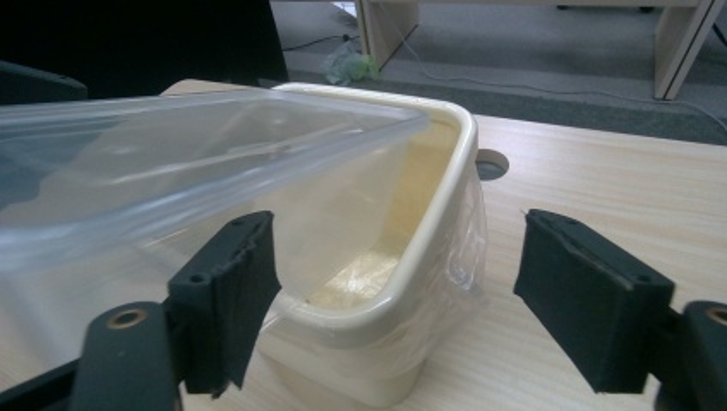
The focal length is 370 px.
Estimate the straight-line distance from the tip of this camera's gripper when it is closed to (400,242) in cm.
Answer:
21.9

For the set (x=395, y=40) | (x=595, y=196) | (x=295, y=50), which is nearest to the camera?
(x=595, y=196)

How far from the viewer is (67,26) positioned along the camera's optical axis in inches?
36.67

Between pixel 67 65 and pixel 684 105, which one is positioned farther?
pixel 684 105

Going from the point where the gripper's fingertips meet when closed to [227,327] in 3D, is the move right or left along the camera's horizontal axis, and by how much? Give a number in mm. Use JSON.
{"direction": "left", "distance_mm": 35}

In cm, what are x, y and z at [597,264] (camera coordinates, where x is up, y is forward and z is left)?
(-1.1, 7.1, -4.5)

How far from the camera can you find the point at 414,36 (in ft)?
6.894

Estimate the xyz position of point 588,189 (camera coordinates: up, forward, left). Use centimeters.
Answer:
(1.7, 35.2, -21.6)

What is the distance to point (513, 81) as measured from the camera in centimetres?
168.7

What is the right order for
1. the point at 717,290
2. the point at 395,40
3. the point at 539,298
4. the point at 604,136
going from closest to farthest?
1. the point at 539,298
2. the point at 717,290
3. the point at 604,136
4. the point at 395,40

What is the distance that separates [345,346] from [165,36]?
1.282 m

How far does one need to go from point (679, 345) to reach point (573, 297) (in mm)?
19

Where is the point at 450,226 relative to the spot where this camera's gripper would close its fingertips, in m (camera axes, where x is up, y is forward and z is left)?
(-0.002, 0.075, -0.035)

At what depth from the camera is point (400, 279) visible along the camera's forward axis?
14.7 cm

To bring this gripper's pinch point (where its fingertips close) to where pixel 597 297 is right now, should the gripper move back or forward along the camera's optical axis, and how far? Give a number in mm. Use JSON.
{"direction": "back", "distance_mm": 41}

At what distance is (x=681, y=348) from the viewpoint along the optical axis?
6.0cm

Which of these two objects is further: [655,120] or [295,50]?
[295,50]

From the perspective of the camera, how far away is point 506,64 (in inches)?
70.34

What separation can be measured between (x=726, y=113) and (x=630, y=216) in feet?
4.943

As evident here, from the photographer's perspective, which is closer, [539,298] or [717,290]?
[539,298]

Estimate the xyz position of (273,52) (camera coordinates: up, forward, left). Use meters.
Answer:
(0.619, 1.483, 0.353)

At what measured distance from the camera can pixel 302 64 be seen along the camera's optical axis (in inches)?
80.56

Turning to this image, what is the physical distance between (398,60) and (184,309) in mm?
2067

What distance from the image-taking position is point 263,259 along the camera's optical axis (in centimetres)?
8.9

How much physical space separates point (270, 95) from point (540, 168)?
0.278 m

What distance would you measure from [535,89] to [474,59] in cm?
38.9

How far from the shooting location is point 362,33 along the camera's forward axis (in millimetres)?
1699
